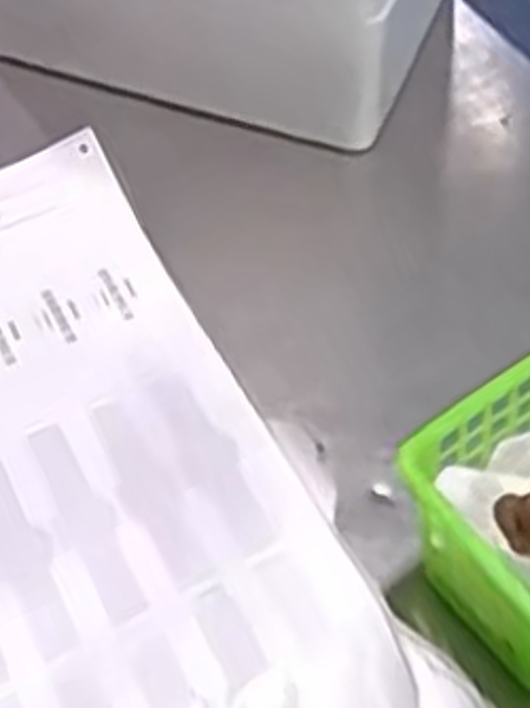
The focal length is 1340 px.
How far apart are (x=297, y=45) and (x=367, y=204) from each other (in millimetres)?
116

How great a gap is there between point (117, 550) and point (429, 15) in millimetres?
492

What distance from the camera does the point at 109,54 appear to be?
919mm

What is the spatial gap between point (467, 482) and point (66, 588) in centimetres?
20.8

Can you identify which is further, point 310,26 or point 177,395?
point 310,26

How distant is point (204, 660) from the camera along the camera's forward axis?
674 mm

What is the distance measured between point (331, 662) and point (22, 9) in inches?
20.61

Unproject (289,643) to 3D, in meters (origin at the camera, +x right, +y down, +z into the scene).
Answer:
(0.012, 0.138, 0.672)

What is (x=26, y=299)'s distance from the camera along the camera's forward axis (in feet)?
2.638

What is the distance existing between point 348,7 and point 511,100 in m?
0.185

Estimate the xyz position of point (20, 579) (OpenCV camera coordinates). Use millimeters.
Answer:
(-123, 112, 701)

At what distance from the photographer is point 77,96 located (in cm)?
92.6

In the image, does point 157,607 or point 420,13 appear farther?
point 420,13

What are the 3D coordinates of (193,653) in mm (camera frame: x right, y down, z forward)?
(-34, 143, 675)

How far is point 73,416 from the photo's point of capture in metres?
0.761

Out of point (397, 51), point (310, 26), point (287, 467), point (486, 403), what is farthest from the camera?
point (397, 51)

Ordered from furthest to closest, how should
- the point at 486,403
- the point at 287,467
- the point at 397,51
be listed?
the point at 397,51
the point at 287,467
the point at 486,403

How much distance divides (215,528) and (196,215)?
0.853ft

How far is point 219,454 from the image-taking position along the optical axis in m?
0.737

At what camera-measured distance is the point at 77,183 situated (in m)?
0.858

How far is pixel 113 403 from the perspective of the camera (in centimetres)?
76.6

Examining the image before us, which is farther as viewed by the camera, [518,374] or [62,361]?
[62,361]

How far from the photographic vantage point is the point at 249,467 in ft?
2.397
